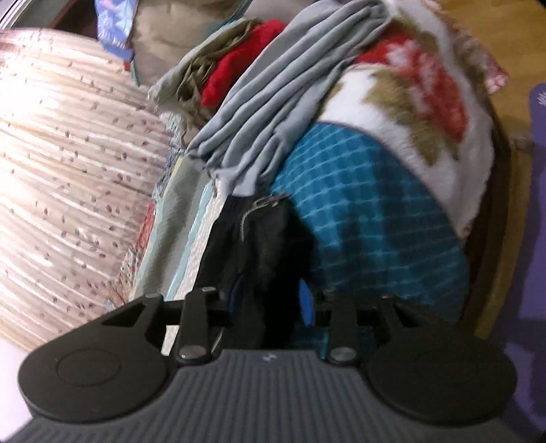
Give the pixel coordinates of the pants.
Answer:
(253,246)

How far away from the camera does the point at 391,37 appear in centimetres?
20.4

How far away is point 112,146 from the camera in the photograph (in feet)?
4.24

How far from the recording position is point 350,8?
0.665 ft

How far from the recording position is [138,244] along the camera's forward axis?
1174 millimetres

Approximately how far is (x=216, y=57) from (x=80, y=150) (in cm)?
133.7

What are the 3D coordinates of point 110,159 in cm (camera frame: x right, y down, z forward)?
(-94.9, -35.5, 130.0)

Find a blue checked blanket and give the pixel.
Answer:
[368,211]

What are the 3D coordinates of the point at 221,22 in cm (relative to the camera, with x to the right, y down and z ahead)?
(-11.8, -50.9, 50.9)

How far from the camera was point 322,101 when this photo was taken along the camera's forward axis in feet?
0.78

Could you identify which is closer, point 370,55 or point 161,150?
point 370,55

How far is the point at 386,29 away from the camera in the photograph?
0.20 metres

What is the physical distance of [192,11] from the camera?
0.48 meters

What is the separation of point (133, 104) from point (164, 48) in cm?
86.3

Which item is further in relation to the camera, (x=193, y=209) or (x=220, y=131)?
(x=193, y=209)

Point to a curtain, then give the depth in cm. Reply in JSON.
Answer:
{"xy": [68, 163], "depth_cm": 117.0}

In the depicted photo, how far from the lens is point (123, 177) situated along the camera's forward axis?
135.8cm

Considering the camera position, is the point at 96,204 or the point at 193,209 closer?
the point at 193,209

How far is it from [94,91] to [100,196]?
0.67m

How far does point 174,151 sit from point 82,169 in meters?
0.65
